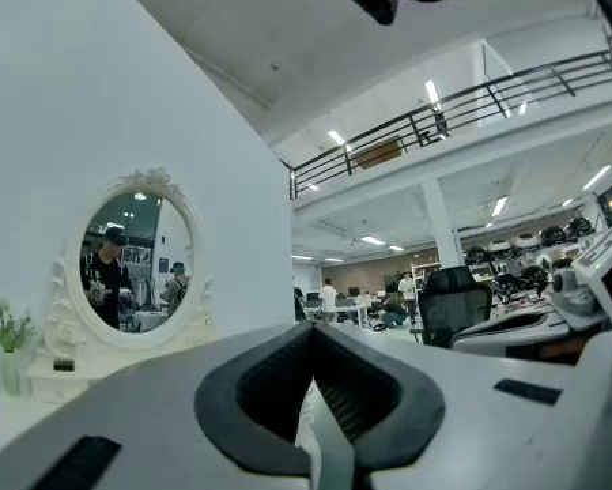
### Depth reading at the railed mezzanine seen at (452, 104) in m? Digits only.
2.53

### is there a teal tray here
no

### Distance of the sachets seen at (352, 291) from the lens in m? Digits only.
can't see any sachets

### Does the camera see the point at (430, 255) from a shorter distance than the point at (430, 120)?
no

